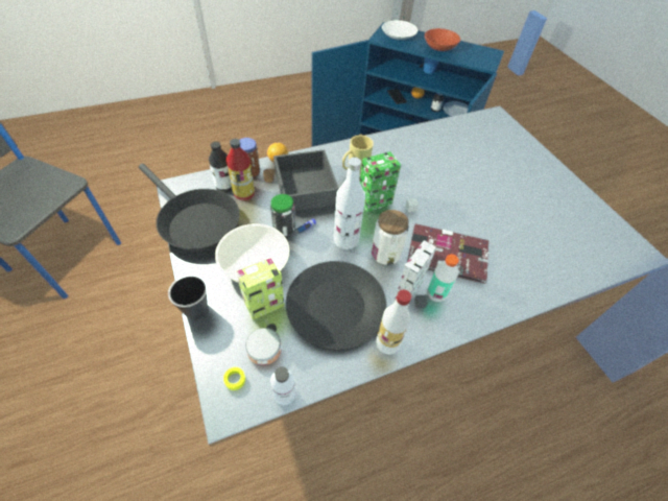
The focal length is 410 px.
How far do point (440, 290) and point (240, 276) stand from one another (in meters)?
0.515

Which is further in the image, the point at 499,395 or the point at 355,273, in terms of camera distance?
the point at 499,395

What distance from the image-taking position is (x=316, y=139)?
2409 mm

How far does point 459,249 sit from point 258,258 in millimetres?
593

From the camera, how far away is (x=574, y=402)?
6.013 feet

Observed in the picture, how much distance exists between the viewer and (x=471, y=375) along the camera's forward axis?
1889 mm

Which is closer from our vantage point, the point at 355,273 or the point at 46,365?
the point at 355,273

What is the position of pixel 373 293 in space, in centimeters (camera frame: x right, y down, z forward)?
(10.6, 11.7, 110.3)

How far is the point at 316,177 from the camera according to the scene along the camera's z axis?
1387mm

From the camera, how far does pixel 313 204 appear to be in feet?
4.232

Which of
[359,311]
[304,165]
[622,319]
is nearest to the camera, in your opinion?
[359,311]

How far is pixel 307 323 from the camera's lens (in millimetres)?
1045

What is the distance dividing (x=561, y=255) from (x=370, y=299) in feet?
2.019

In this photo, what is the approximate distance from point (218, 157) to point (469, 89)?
1.523 m

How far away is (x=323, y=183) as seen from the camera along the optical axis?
137.3 cm

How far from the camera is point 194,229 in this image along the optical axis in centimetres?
122.5

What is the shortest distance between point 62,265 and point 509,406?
2.333 metres

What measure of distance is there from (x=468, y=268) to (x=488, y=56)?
140.6 cm

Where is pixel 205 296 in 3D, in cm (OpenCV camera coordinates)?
(-31.5, 11.3, 99.4)

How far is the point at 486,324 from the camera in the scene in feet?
3.530

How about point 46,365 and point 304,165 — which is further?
point 46,365

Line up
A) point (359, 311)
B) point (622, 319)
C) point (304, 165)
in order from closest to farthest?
point (359, 311) < point (304, 165) < point (622, 319)

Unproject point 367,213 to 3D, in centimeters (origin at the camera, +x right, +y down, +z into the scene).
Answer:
(10.8, -11.8, 130.1)
